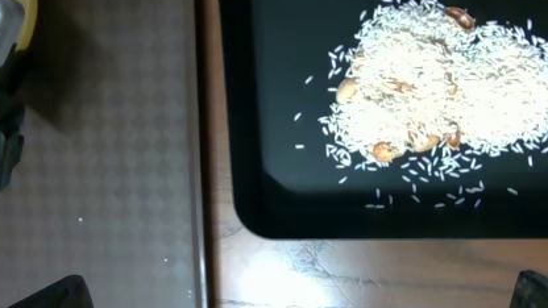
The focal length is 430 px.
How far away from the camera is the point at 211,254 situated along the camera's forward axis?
0.326 meters

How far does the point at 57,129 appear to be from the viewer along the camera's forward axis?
34.0 centimetres

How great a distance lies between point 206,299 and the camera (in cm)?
32.2

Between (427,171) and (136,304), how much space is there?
0.803ft

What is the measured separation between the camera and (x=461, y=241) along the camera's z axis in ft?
0.932

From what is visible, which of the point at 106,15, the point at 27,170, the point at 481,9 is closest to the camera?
the point at 481,9

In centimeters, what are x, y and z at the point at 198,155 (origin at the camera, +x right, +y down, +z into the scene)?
(-5.4, 0.1, 30.8)

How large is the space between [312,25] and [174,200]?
162mm

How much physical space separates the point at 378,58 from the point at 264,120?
8.9 cm

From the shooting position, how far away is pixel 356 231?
28.5 centimetres

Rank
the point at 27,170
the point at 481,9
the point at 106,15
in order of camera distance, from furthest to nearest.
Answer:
the point at 27,170, the point at 106,15, the point at 481,9

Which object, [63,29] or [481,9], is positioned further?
[63,29]

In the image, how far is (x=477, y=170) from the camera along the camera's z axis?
0.274 meters

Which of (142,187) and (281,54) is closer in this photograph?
(281,54)

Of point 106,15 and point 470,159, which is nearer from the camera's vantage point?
point 470,159

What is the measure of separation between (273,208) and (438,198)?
0.114 metres

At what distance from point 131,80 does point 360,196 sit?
0.615ft

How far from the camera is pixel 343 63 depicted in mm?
285

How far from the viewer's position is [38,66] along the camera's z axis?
33.7 centimetres

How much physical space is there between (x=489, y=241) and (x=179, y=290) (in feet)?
0.748

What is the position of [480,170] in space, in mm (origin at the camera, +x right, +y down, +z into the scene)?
(135, 11, 273)

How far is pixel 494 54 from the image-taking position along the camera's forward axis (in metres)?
0.262

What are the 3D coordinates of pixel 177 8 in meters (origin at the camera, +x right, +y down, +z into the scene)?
(-0.068, -0.104, 0.307)
